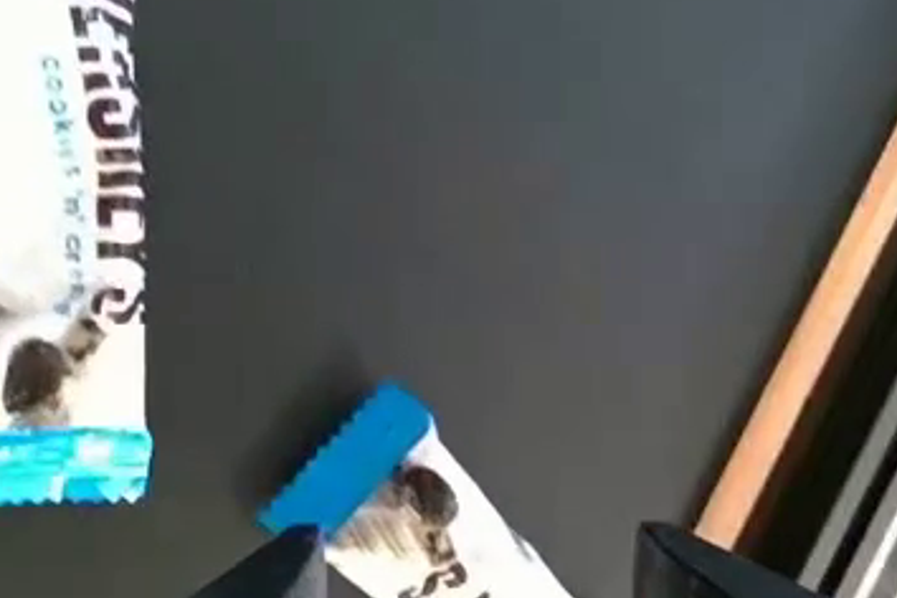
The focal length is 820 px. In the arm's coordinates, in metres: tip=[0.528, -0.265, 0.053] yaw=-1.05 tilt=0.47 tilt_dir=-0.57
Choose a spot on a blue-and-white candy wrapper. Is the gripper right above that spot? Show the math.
Blue-and-white candy wrapper: pixel (429, 551)
Where the gripper would land: (392, 495)
Gap right in the image ≈ 0.007 m
Gap up in the image ≈ -0.011 m
Image right, in the arm's axes = (cos(yaw), sin(yaw)) = (cos(-1.05), sin(-1.05)) = (0.498, -0.867)
Image up, in the arm's axes = (-sin(yaw), cos(yaw)) = (0.867, 0.498)
Move = gap right × image right + gap up × image up = 0.007 × (0.498, -0.867) + (-0.011) × (0.867, 0.498) = (-0.006, -0.012) m
New position = tip + move = (0.528, -0.265) + (-0.006, -0.012) = (0.522, -0.277) m
Length of the move = √((-0.006)² + (-0.012)²) = 0.013 m
Lined up (within 0.02 m)? 0.013 < 0.02, so yes
